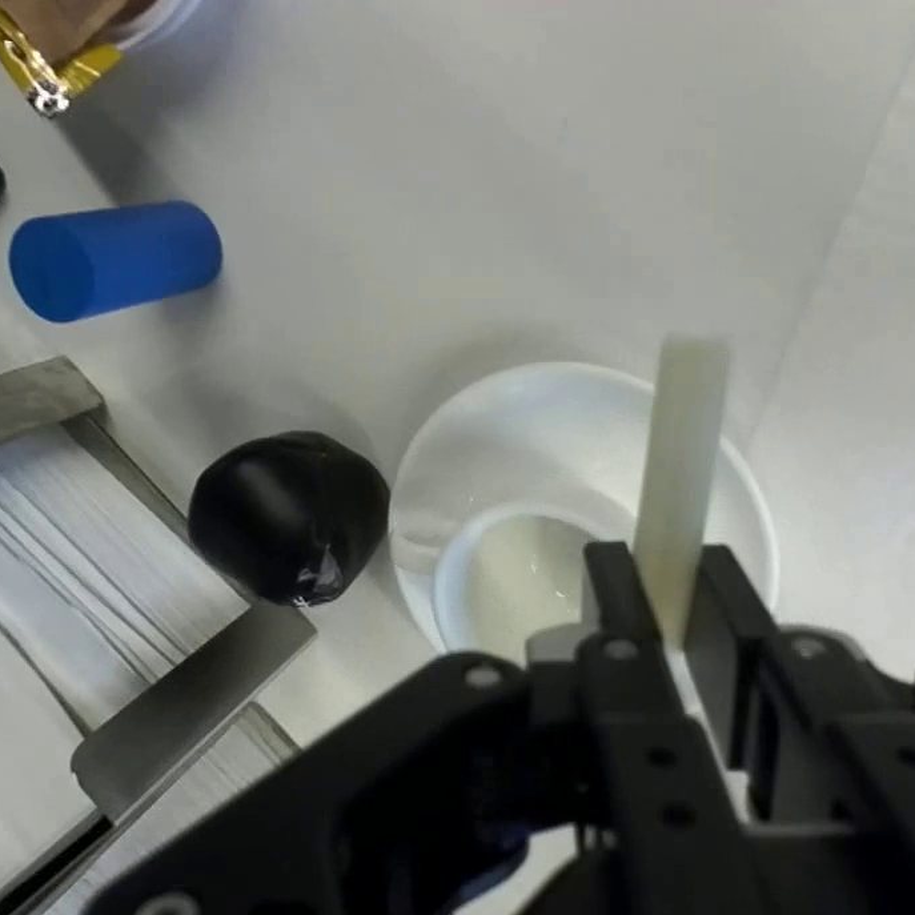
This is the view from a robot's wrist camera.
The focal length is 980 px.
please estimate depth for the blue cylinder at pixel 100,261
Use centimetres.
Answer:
27.6
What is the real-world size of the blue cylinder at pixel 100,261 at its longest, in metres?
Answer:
0.067
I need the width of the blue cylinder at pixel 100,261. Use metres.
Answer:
0.029
